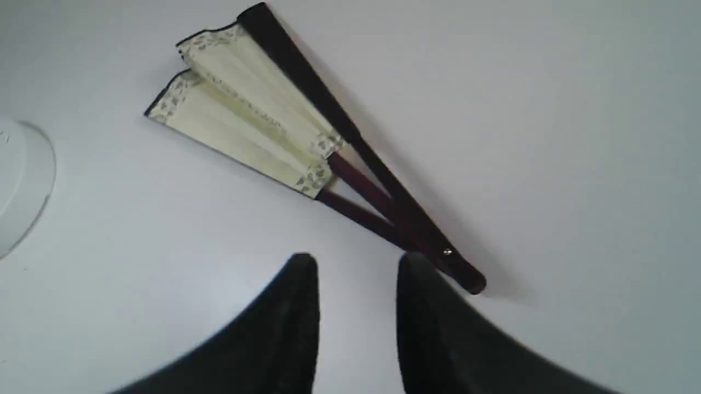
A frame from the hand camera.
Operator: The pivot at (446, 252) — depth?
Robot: The camera is 0.300 metres from the pivot at (446, 252).
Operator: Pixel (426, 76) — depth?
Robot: The camera is 0.372 metres from pixel (426, 76).
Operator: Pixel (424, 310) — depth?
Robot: The camera is 0.088 metres from pixel (424, 310).
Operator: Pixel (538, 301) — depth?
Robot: The camera is 0.296 metres from pixel (538, 301).
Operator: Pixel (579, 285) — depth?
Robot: The camera is 0.292 metres from pixel (579, 285).
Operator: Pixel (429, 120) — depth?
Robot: The camera is 0.357 metres from pixel (429, 120).
